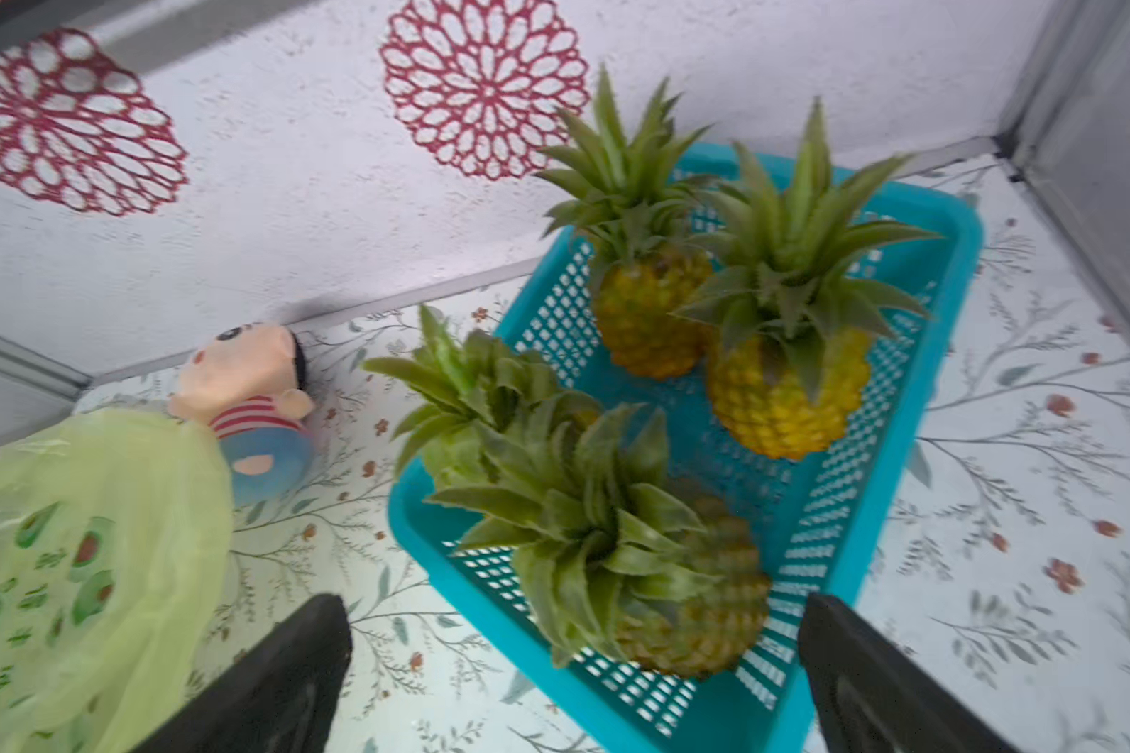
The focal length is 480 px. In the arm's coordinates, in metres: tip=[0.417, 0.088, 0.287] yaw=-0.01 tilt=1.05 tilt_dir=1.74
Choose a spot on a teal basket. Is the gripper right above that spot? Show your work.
Teal basket: at (720, 730)
Going straight down, the gripper lands at: (681, 653)
Offset right in the image ≈ 0.013 m
Offset up in the image ≈ -0.030 m
Image right, in the arm's axes = (cos(yaw), sin(yaw)) = (cos(-0.01), sin(-0.01)) = (1.000, -0.010)
Image up, in the arm's axes = (-sin(yaw), cos(yaw)) = (0.010, 1.000)
Move = offset right × image right + offset up × image up = 0.013 × (1.000, -0.010) + (-0.030) × (0.010, 1.000) = (0.013, -0.030) m
Target = tip + move = (0.417, 0.088) + (0.013, -0.030) = (0.430, 0.058) m
Length of the move = √(0.013² + (-0.030)²) = 0.033 m
Lined up (within 0.02 m)? 0.033 ≥ 0.02, so no
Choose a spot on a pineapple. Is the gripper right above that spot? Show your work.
Pineapple: at (825, 316)
Going straight down, the gripper lands at: (681, 653)
Offset right in the image ≈ 0.088 m
Offset up in the image ≈ 0.122 m
Image right, in the arm's axes = (cos(yaw), sin(yaw)) = (cos(-0.01), sin(-0.01)) = (1.000, -0.010)
Image up, in the arm's axes = (-sin(yaw), cos(yaw)) = (0.010, 1.000)
Move = offset right × image right + offset up × image up = 0.088 × (1.000, -0.010) + 0.122 × (0.010, 1.000) = (0.089, 0.121) m
Target = tip + move = (0.417, 0.088) + (0.089, 0.121) = (0.506, 0.209) m
Length of the move = √(0.089² + 0.121²) = 0.150 m
Lined up (within 0.02 m)? 0.150 ≥ 0.02, so no
